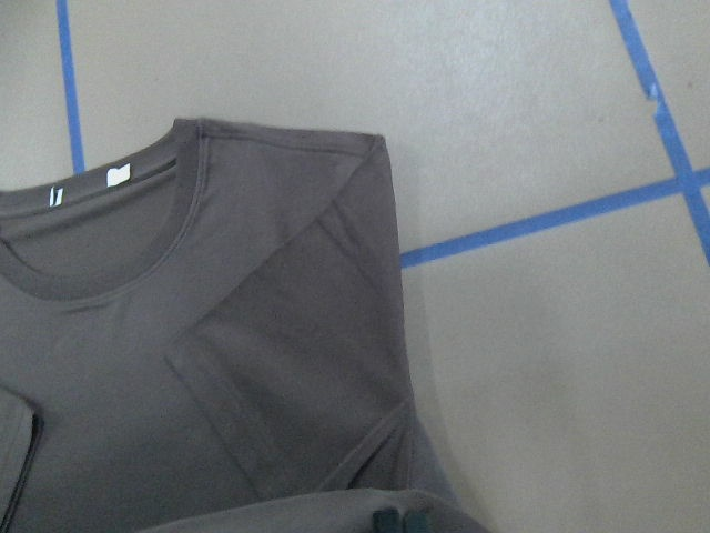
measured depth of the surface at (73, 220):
0.383 m
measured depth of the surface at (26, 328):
0.374 m
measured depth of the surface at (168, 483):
0.330 m
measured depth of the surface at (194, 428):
0.333 m
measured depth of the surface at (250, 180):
0.357 m
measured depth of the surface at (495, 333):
0.308 m
